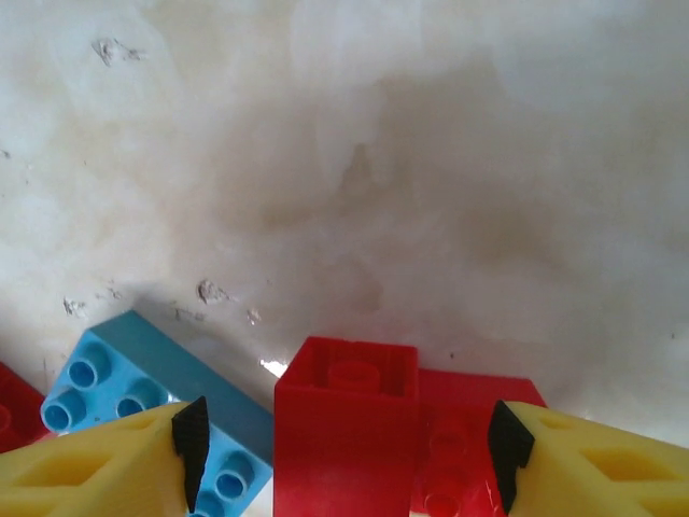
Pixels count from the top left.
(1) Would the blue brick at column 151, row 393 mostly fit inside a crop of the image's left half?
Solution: Yes
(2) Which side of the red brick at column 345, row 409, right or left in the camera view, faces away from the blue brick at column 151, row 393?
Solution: Right
